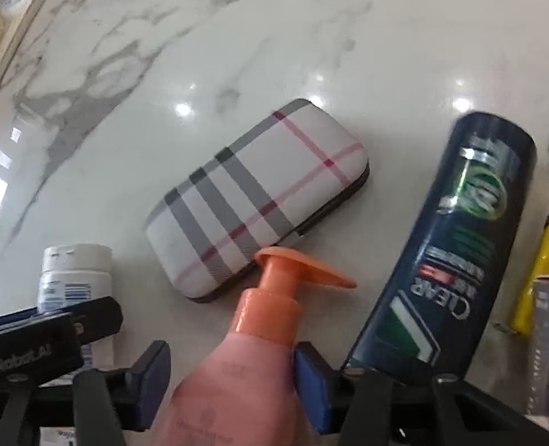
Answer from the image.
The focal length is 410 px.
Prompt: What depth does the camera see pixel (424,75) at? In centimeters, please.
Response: Around 20.7 cm.

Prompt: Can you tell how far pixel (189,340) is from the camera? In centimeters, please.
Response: Around 18.4 cm.

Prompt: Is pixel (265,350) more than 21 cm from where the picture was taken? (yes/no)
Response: No.

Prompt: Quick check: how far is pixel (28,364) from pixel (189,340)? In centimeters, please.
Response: Around 8.7 cm.

